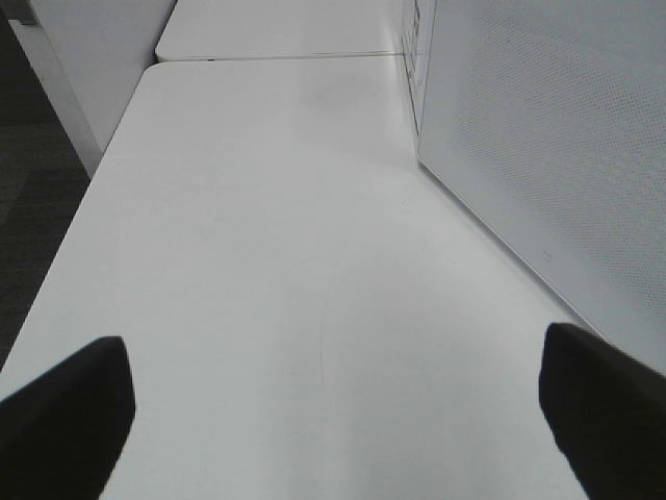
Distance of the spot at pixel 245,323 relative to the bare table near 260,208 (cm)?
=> 13.0
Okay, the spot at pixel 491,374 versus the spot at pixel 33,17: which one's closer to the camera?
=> spot at pixel 491,374
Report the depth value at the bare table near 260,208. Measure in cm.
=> 50.3
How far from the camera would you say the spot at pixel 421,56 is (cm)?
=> 49.7
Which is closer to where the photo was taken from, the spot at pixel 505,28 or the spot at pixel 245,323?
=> spot at pixel 505,28
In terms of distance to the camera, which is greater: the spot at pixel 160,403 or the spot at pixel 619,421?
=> spot at pixel 160,403
